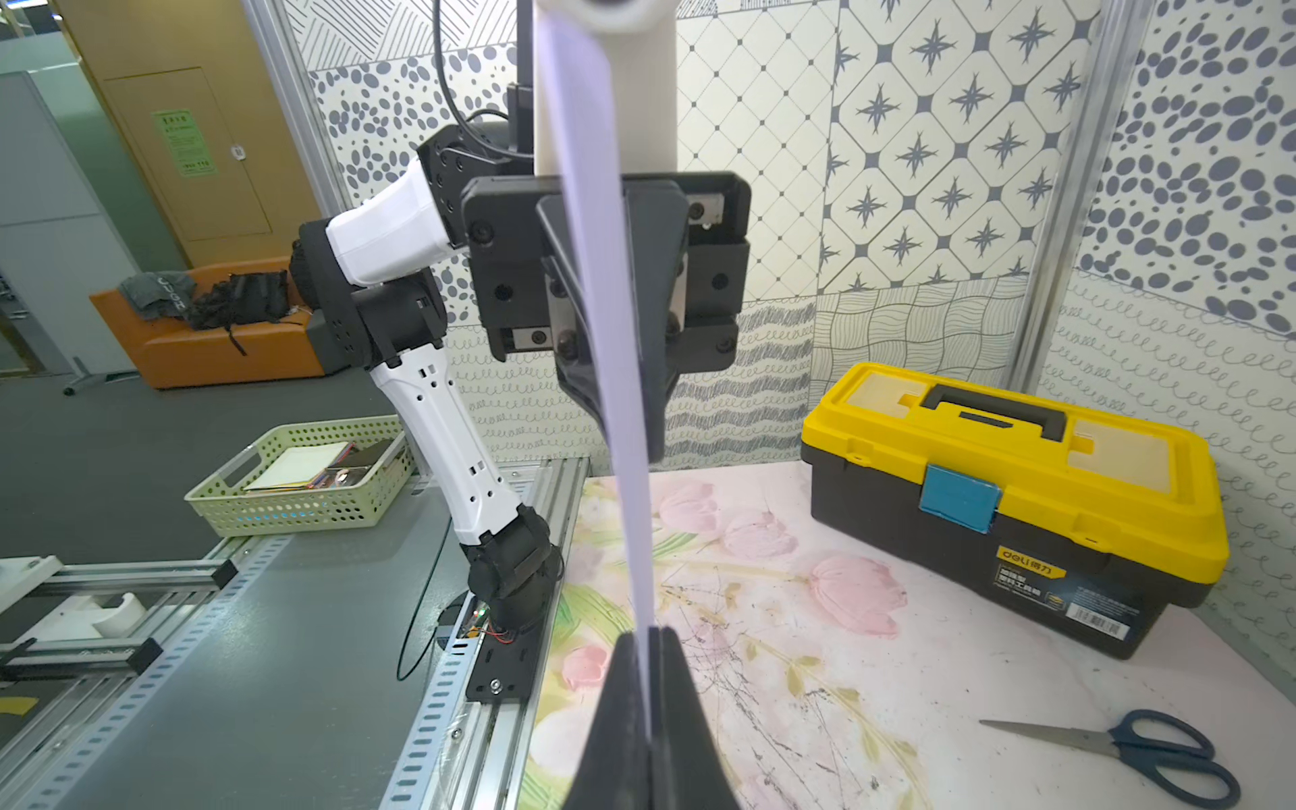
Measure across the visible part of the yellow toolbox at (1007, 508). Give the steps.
Actual span ≈ 21.7 cm
Edge pixels: (971, 588), (1056, 403)
Apparent span = √((1056 - 971)² + (588 - 403)²) = 204 px
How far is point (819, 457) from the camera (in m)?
0.585
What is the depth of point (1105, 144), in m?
0.581
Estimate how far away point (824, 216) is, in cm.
64.8
